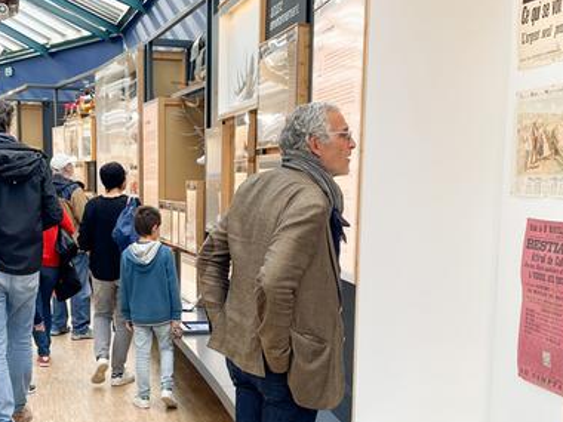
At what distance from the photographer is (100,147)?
447 inches

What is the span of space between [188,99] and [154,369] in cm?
259

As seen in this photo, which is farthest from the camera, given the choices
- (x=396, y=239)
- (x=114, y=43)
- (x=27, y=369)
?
(x=114, y=43)

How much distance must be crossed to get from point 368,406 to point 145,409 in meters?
2.26

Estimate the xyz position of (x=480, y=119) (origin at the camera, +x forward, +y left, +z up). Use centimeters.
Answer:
(371, -82, 38)

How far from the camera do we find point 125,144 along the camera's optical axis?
966cm

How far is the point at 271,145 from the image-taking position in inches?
201

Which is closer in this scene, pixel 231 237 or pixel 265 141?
pixel 231 237

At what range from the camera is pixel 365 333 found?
3.63 m

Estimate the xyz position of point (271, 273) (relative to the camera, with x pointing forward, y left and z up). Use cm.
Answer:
(251, 3, -18)

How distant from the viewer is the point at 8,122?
15.3 ft

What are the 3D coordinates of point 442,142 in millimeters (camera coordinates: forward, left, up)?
(3671, -661, 277)

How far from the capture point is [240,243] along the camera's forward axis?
2751mm

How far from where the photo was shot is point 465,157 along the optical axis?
3702 millimetres

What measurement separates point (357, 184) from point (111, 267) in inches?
115

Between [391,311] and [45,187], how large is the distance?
2.09m

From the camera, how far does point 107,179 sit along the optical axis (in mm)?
6159

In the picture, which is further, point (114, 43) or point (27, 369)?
point (114, 43)

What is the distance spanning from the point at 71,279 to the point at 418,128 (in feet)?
10.8

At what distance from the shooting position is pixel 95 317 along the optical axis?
6.25 meters

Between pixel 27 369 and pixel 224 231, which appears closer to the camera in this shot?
pixel 224 231

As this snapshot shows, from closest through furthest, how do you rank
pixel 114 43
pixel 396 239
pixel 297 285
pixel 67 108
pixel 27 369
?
pixel 297 285 → pixel 396 239 → pixel 27 369 → pixel 67 108 → pixel 114 43

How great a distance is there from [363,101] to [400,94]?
0.16 m
